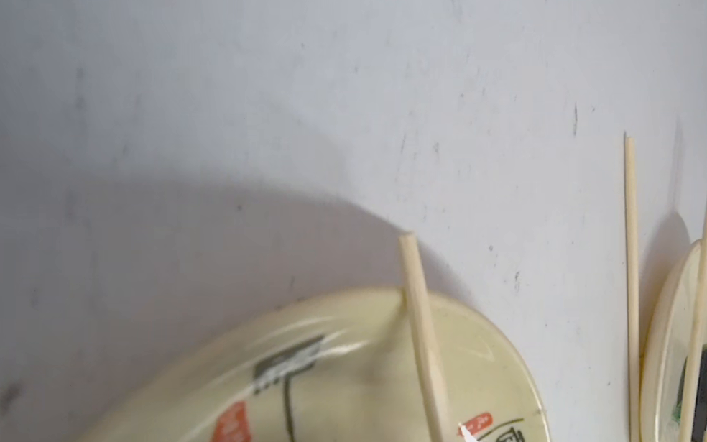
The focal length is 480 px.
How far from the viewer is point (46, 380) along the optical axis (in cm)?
7.6

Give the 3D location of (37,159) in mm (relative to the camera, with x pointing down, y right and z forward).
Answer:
(-6, -42, 79)

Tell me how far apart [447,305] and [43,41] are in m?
0.081

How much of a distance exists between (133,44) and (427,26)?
74mm

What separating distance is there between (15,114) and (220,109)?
0.094ft

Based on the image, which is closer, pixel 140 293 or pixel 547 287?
pixel 140 293

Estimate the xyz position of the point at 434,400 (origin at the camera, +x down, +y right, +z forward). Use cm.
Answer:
(3.9, 1.9, 10.4)

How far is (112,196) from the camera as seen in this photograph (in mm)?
84

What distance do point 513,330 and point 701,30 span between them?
316mm

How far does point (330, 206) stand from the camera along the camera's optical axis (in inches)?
4.33

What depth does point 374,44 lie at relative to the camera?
0.121 metres

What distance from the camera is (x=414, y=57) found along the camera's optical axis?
13.1 cm

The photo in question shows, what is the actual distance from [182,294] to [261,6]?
5.2 centimetres

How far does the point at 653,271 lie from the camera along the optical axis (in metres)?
0.269

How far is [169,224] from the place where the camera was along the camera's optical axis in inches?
3.47

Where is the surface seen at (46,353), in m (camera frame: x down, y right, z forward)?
(0.019, -0.042, 0.076)

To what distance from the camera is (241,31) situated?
3.93 inches

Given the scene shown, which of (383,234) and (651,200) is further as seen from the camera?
(651,200)

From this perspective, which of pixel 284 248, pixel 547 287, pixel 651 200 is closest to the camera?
pixel 284 248

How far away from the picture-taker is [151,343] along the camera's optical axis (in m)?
0.084

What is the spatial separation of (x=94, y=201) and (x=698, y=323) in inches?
12.58

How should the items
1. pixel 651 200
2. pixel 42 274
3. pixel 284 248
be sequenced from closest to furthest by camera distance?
1. pixel 42 274
2. pixel 284 248
3. pixel 651 200

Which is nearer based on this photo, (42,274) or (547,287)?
(42,274)
